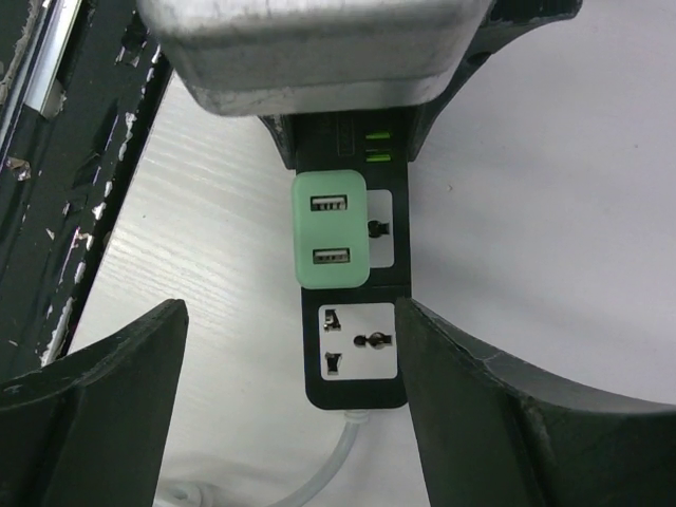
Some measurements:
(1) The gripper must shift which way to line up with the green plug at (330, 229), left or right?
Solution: right
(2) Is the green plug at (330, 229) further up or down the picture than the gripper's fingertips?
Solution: up
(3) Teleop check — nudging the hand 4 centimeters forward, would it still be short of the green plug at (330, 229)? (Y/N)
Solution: N
